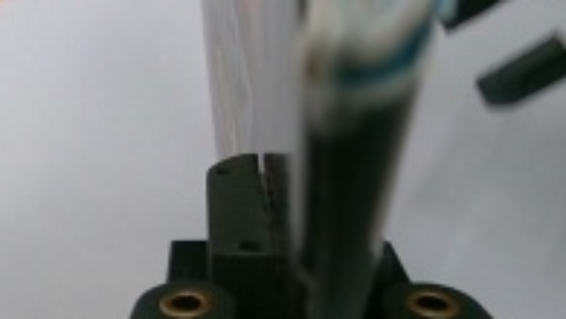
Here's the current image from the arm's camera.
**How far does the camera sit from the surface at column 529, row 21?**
47.5 cm.

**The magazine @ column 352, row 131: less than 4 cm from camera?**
Nope.

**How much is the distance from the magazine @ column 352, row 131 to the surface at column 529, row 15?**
47.2 cm.

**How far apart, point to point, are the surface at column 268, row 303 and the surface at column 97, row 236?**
28.1 cm.

